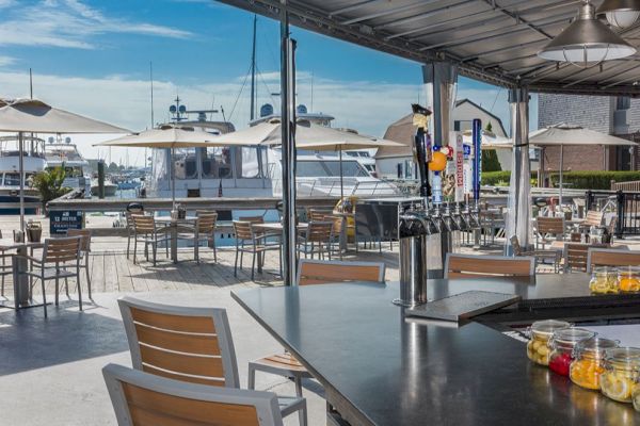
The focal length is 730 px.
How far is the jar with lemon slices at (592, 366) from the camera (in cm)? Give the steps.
Edges: (601, 337), (580, 387)
True size: about 12.6 cm
Size in the image = sqrt((601 - 580)^2 + (387 - 337)^2) = 54 px
Distance = focal length * true size / size in the image = 730 * 12.6 / 54 = 170.3 cm
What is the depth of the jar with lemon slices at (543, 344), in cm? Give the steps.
Edges: (557, 320), (533, 362)
True size: about 12.4 cm
Size in the image = sqrt((557 - 533)^2 + (362 - 320)^2) = 48 px
Distance = focal length * true size / size in the image = 730 * 12.4 / 48 = 188.6 cm
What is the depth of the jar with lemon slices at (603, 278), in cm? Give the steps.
Edges: (589, 281), (617, 281)
True size: about 11.0 cm
Size in the image = 617 - 589 = 28 px
Distance = focal length * true size / size in the image = 730 * 11.0 / 28 = 286.8 cm
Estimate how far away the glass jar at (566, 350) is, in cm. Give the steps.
Edges: (580, 327), (551, 370)
True size: about 12.6 cm
Size in the image = sqrt((580 - 551)^2 + (370 - 327)^2) = 52 px
Distance = focal length * true size / size in the image = 730 * 12.6 / 52 = 176.9 cm
